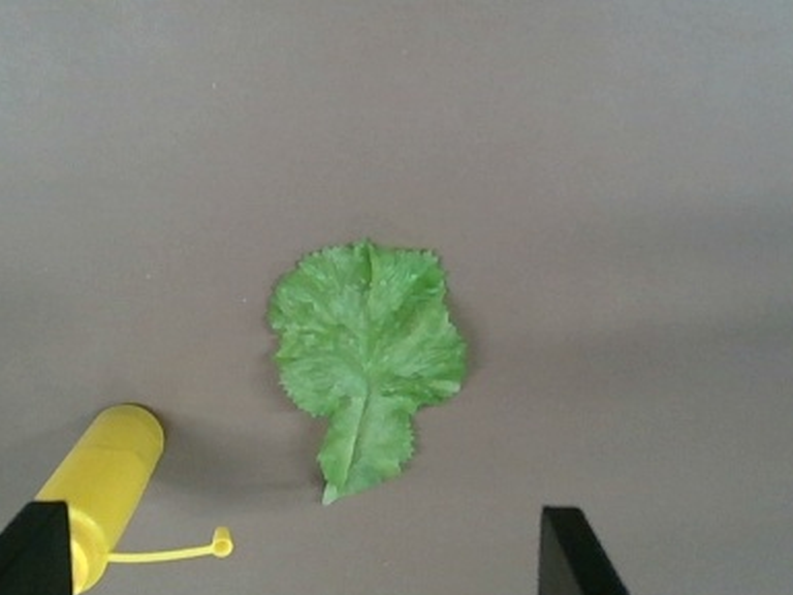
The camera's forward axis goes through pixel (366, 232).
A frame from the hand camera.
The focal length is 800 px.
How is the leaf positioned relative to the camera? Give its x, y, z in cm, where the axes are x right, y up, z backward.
(0.4, -7.4, -49.4)
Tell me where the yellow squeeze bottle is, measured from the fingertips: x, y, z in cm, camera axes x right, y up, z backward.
(-12.8, -6.9, -25.3)
